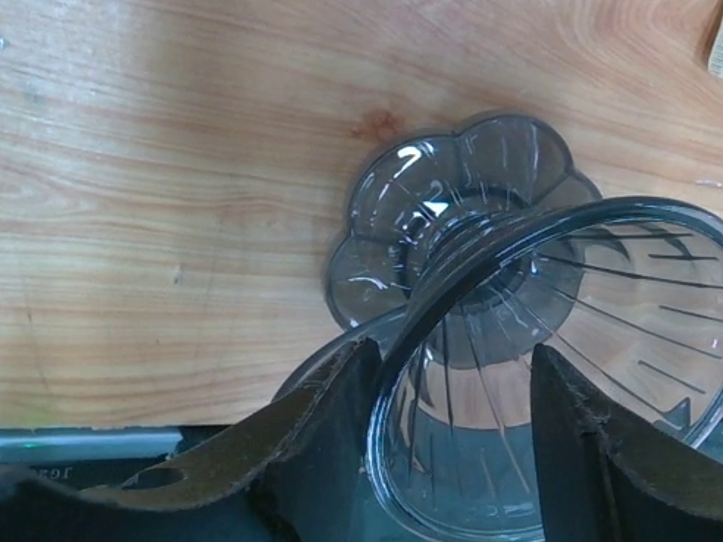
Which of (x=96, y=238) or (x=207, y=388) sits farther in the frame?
(x=207, y=388)

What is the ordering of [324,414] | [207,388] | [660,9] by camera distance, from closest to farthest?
[324,414] < [660,9] < [207,388]

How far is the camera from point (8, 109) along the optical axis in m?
0.167

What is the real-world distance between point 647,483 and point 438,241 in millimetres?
129

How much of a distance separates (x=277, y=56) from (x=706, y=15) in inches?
5.34

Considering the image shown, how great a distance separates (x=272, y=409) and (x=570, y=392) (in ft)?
0.161

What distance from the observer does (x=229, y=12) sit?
165 millimetres

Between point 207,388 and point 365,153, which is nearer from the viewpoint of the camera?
point 365,153

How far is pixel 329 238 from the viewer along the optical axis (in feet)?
0.670

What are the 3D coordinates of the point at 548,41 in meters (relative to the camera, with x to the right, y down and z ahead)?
(0.056, -0.069, 0.185)

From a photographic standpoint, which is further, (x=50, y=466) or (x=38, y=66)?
(x=50, y=466)

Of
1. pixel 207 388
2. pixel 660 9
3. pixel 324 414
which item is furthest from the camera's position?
pixel 207 388

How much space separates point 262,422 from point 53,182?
0.113 m

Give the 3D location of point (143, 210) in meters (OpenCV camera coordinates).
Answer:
(-0.060, -0.017, 0.187)

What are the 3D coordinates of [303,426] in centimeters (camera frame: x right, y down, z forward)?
(-0.8, 2.2, 9.3)

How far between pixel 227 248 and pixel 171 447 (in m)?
0.081

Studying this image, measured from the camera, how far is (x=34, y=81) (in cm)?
16.5

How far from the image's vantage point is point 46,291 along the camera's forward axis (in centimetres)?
19.4

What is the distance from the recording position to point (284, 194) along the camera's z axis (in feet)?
0.634

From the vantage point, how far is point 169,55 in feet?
0.550

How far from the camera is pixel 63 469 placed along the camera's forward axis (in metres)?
0.225

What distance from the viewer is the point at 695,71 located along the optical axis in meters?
0.200

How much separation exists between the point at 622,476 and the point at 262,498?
40 millimetres
